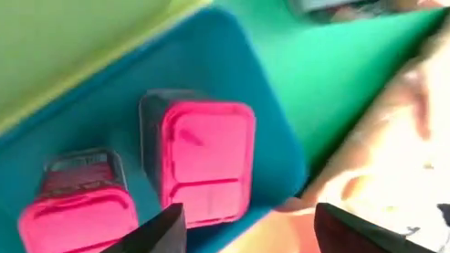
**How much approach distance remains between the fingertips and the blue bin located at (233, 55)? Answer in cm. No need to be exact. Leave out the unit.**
9

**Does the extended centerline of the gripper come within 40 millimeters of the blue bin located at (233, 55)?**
nope

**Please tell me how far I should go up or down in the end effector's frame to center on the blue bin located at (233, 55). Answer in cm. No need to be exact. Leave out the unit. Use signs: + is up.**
6

